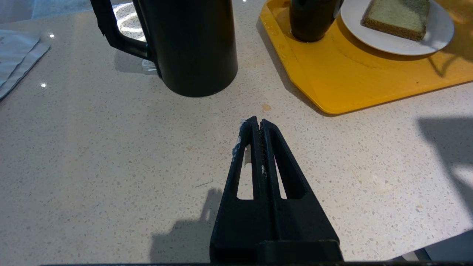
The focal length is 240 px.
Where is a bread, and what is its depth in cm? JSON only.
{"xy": [394, 17], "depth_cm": 44.6}
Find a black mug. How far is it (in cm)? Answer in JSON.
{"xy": [189, 46], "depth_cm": 31.0}
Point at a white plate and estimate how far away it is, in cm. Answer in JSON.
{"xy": [398, 45], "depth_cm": 43.4}
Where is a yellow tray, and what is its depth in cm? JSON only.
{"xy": [350, 77], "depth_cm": 41.0}
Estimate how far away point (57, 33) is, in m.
0.474
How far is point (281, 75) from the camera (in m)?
0.415
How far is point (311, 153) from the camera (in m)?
0.342
